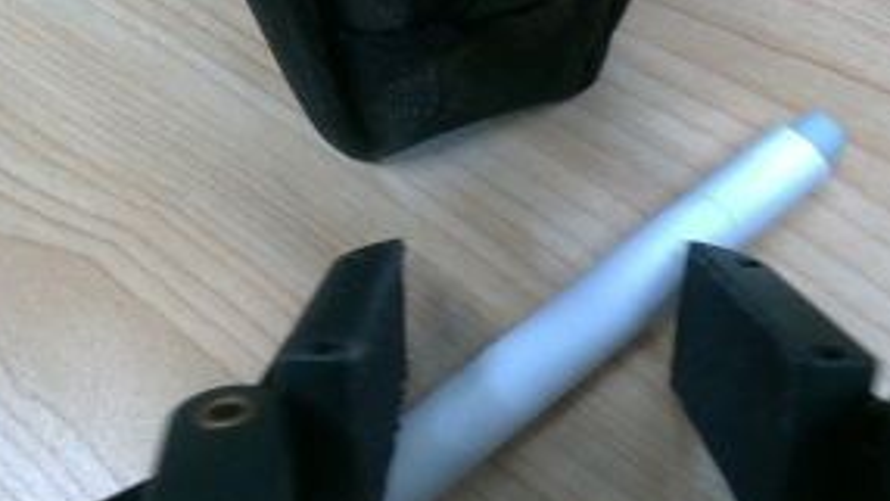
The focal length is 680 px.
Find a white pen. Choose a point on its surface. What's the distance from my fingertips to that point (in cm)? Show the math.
Where the fingertips would meet: pixel (528, 306), depth ≈ 11.2 cm
White pen: pixel (483, 406), depth ≈ 9.9 cm
Forward = object depth - fingertip depth = 9.9 - 11.2 = -1.3 cm
Right of the fingertips ≈ -0.8 cm
Down from the fingertips ≈ 1.4 cm
Total distance = √(forward² + right² + down²) = √((-1.3)² + (-0.8)² + 1.4²) = 2.1 cm
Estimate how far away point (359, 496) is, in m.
0.070
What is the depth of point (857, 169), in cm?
12.5
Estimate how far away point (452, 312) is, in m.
0.113
